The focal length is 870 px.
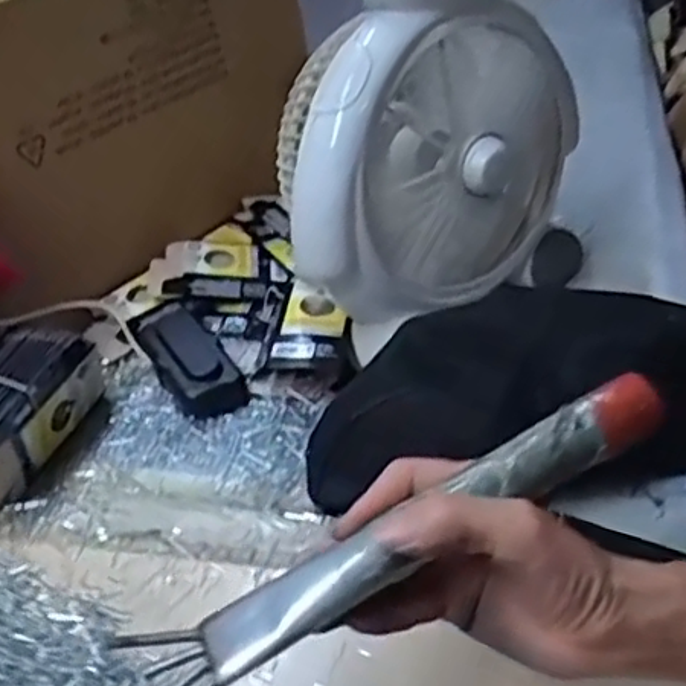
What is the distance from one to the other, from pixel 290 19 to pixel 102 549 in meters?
0.521

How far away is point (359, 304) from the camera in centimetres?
60.9

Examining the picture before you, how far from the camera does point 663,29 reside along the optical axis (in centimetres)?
113.8

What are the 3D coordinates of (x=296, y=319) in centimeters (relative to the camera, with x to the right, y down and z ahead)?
(-3.5, -1.7, 64.2)

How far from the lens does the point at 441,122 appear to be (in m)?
0.666

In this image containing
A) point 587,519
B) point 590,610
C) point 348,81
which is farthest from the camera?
point 348,81

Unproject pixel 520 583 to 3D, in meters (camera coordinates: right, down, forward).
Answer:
(0.070, 0.095, 0.349)

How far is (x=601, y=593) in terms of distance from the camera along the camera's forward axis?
34.8cm

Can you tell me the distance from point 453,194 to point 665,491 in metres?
0.230

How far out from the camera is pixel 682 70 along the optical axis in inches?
41.64

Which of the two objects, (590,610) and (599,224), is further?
(599,224)

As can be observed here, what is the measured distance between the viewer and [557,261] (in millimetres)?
702

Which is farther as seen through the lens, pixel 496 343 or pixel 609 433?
pixel 496 343

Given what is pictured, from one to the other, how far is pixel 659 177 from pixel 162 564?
57.1cm

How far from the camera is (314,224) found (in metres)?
0.581

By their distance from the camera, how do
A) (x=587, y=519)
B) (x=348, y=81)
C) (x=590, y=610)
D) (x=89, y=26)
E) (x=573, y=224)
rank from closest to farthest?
(x=590, y=610), (x=587, y=519), (x=348, y=81), (x=89, y=26), (x=573, y=224)

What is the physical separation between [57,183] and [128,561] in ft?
1.104

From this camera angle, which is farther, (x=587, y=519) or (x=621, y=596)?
(x=587, y=519)

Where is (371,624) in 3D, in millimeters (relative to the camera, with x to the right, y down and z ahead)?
(12, 119, 368)

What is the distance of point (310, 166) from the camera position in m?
0.572

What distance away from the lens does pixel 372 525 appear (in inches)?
14.02

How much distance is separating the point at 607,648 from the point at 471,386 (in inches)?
7.04

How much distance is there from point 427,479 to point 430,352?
156mm
